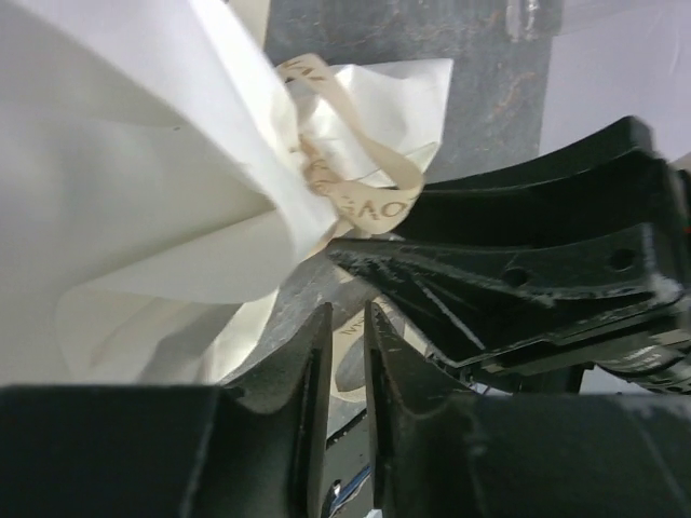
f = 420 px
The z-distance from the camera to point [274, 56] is 22.9 centimeters.
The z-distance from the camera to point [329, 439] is 34.0 centimeters.
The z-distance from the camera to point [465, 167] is 46.9 centimeters.
